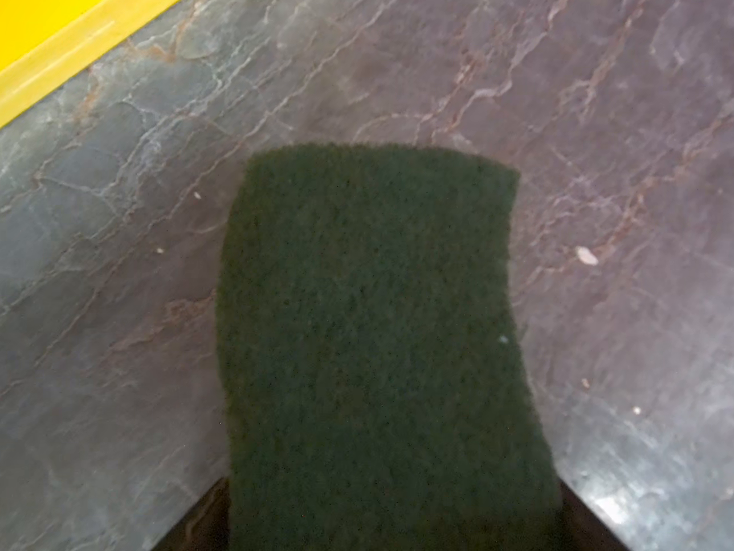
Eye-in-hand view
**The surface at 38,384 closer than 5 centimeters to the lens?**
no

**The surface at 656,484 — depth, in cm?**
I'd estimate 9.4 centimeters.

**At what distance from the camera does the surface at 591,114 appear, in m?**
About 0.114 meters from the camera.

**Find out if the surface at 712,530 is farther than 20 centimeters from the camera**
no

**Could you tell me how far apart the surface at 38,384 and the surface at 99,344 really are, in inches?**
Looks like 0.7 inches.

